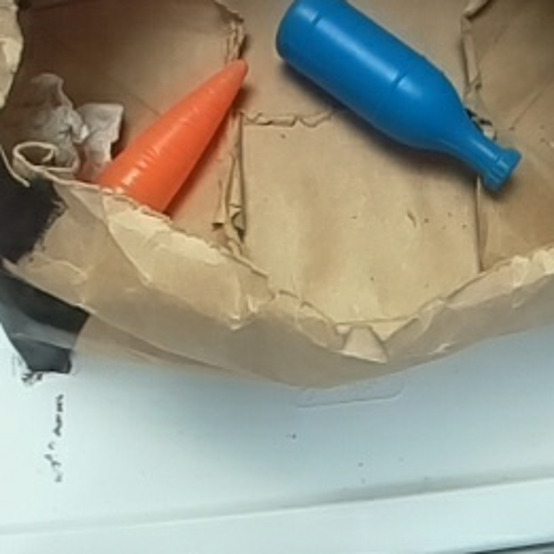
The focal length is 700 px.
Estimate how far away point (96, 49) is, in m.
0.301
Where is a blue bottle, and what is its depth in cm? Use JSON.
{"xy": [330, 41], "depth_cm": 27.6}
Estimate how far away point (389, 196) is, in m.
0.297
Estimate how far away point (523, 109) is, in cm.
29.7
